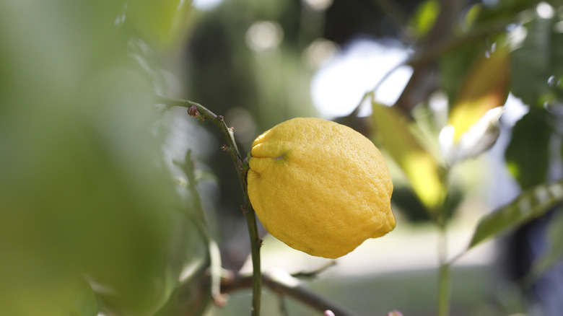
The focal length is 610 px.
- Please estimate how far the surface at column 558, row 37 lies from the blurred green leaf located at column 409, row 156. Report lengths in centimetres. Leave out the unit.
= 13.2
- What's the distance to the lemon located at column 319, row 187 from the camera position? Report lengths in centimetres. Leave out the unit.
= 26.8
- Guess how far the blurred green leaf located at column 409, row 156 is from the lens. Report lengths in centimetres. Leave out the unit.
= 44.6
